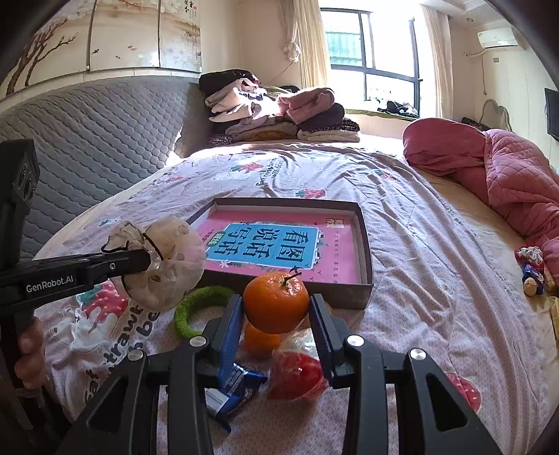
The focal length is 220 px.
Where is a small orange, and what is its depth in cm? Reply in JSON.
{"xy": [276, 297], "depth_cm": 10.9}
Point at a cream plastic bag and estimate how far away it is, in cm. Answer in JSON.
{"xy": [175, 247], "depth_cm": 16.1}
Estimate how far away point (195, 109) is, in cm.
114.2
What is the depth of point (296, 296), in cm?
11.0
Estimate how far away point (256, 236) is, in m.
0.356
